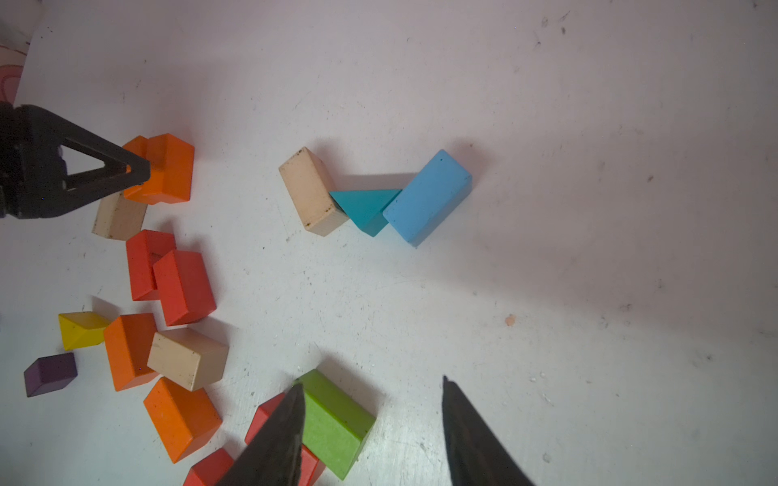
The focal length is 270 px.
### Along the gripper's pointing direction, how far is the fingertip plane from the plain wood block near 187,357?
10.1 centimeters forward.

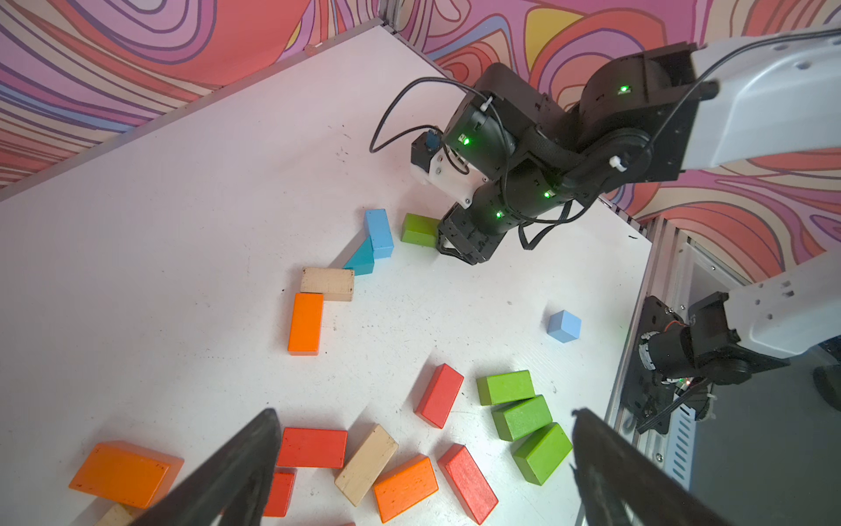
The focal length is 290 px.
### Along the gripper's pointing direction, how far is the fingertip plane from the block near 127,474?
7.4 centimeters forward.

